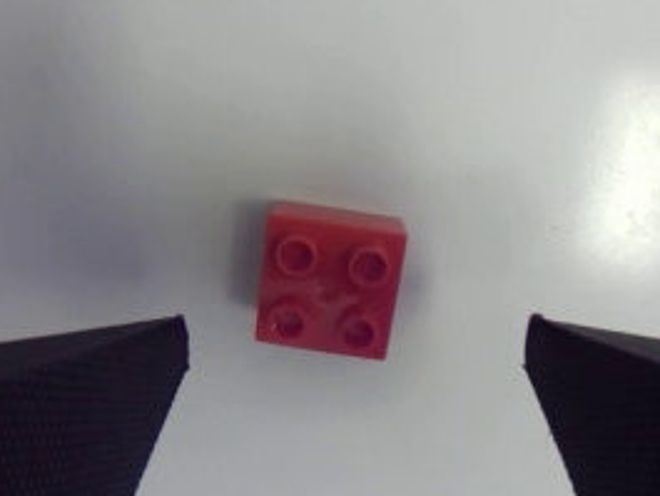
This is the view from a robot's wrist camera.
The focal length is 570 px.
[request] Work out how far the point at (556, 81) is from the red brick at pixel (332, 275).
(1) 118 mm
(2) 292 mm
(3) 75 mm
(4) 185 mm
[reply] (3)
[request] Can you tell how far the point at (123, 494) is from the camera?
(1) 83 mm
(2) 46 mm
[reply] (1)
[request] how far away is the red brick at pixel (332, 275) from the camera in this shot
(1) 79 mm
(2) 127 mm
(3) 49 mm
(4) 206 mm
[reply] (2)
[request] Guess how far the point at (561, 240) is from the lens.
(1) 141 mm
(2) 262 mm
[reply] (1)
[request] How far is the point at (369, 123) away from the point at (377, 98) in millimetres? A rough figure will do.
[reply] 6 mm
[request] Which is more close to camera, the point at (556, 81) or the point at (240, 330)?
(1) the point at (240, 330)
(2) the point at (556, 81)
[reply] (2)
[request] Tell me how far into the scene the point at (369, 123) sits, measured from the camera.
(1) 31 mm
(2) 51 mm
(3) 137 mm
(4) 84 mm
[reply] (3)
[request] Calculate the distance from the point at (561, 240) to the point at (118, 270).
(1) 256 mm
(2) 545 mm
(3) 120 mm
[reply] (3)
